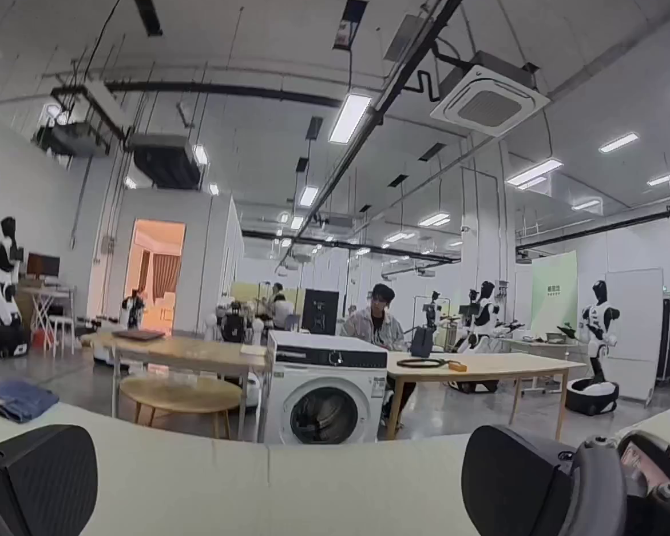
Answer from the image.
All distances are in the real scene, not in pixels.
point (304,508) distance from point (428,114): 24.9 feet.
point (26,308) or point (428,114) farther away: Point (428,114).
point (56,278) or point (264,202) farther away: Point (264,202).
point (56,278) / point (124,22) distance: 15.4 feet.
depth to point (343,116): 13.0 feet.
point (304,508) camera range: 2.1 feet.
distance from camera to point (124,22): 12.1 feet.
